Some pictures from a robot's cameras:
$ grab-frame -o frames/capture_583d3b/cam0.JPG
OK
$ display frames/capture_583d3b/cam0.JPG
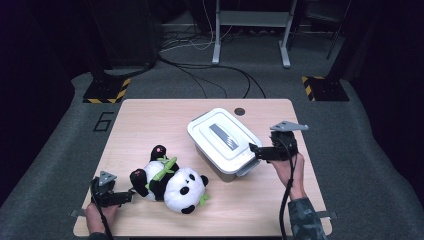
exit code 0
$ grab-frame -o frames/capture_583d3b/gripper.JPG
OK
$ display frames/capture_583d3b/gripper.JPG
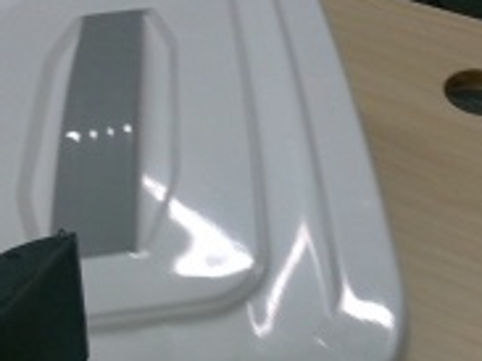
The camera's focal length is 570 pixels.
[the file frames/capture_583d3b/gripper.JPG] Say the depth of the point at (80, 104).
Roughly 21.3 cm.

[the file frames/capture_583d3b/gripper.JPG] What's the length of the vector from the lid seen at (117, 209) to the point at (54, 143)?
Roughly 4.3 cm.

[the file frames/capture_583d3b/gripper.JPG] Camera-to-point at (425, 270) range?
It's 30.2 cm away.

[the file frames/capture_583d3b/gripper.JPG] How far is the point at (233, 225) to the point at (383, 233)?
Estimated: 4.3 cm.

